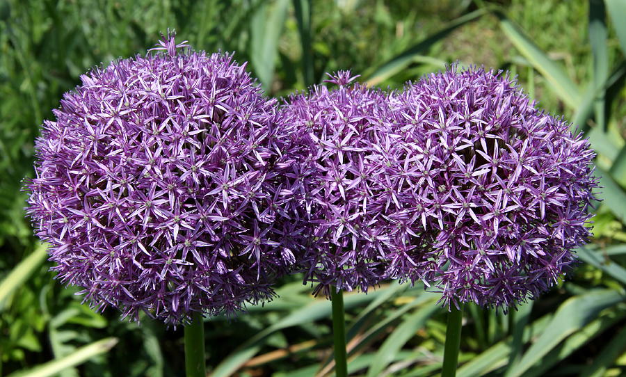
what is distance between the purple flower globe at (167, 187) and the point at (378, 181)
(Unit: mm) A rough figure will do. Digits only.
93
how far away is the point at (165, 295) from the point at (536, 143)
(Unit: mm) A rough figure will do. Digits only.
180
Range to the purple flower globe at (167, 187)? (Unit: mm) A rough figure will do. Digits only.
410
